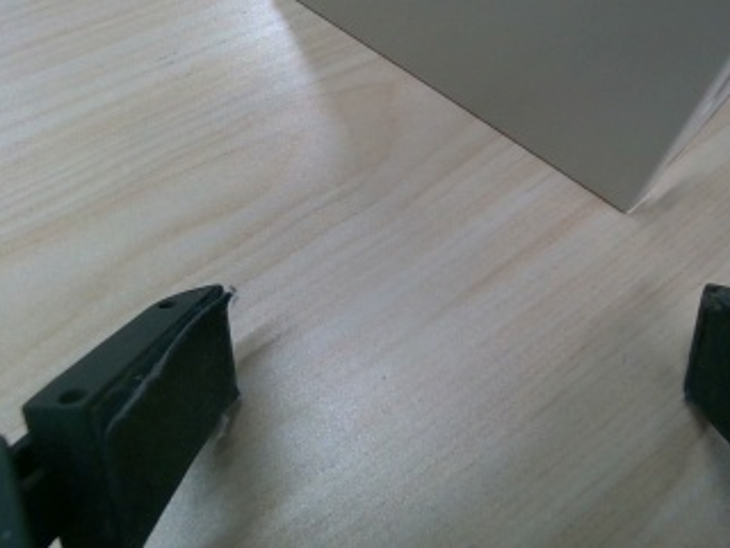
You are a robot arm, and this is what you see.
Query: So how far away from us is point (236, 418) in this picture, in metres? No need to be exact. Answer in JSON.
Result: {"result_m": 0.10}
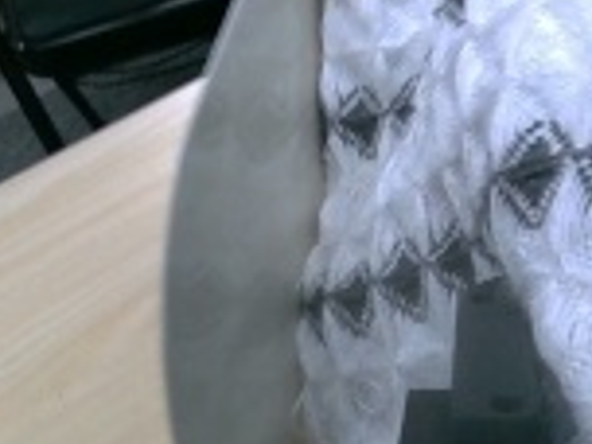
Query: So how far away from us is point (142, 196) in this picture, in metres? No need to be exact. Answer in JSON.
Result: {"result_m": 0.36}
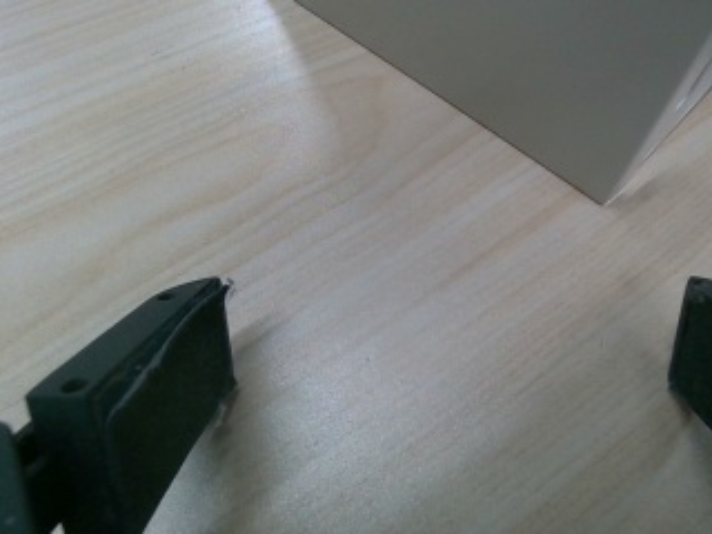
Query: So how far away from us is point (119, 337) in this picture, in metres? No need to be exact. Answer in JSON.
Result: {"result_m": 0.07}
